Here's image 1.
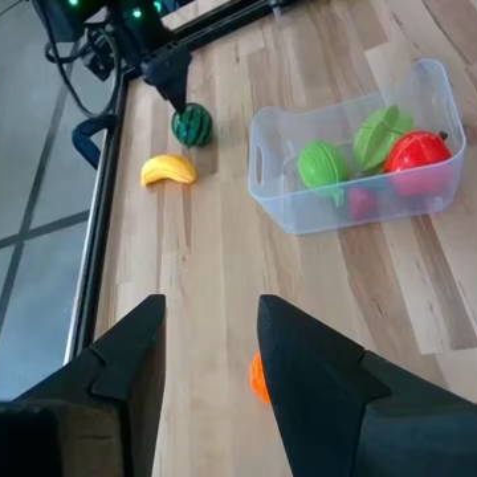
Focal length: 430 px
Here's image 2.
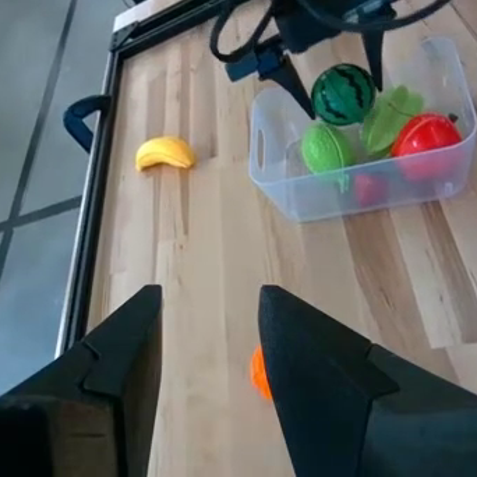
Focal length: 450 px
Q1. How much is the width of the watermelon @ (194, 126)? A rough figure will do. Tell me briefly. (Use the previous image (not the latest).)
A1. Approximately 0.06m.

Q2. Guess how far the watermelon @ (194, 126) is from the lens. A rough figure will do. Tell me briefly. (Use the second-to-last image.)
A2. Around 0.61m.

